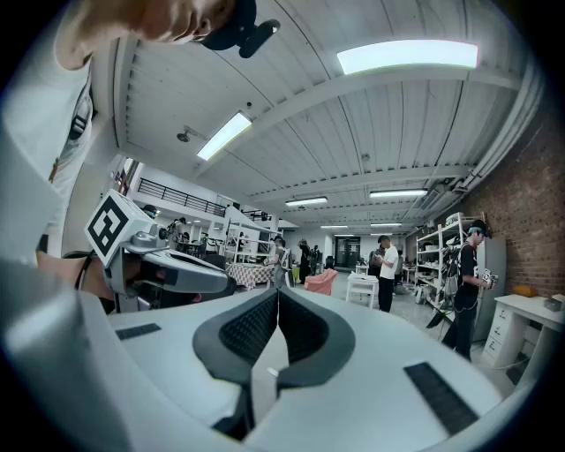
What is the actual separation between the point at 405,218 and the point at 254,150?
19.225 ft

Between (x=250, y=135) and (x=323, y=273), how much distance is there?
3.372 m

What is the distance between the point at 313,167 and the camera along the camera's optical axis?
8.145ft

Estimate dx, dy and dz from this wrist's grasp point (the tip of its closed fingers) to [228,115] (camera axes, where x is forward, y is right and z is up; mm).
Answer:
(1296, -702, 1480)

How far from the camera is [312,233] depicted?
5.372m

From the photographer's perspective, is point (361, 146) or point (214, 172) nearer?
point (361, 146)

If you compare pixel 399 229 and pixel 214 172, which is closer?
pixel 214 172

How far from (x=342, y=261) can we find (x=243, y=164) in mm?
5314

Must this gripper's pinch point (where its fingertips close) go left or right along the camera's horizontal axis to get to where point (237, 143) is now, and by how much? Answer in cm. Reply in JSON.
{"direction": "left", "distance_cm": 65.3}

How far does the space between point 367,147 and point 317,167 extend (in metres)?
0.998

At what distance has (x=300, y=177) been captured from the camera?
9.474ft

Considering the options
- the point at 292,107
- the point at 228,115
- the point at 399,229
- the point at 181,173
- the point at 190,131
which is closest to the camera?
the point at 292,107

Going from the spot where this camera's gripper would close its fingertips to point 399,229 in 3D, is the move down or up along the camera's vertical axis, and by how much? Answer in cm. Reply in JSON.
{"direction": "down", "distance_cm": 23.8}

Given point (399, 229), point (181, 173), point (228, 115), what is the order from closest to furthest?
point (228, 115)
point (181, 173)
point (399, 229)

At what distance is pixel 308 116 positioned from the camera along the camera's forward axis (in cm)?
142.8

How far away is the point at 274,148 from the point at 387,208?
3879mm

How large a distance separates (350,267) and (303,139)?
17.306 feet

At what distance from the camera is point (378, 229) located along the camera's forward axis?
4849 mm

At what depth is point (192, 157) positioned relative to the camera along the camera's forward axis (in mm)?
2283

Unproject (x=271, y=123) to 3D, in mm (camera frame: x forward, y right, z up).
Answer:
(1352, -123, 1180)

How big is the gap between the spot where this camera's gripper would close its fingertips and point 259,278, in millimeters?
2877

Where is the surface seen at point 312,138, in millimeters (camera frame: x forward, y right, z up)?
(1771, 466, 1274)

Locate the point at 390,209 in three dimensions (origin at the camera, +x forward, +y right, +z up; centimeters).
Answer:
(351.8, 344.9, 42.3)

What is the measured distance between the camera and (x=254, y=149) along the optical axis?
214.2 cm

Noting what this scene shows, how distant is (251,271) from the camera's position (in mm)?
2616

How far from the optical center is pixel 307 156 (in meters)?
2.198

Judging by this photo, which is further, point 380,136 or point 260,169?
point 260,169
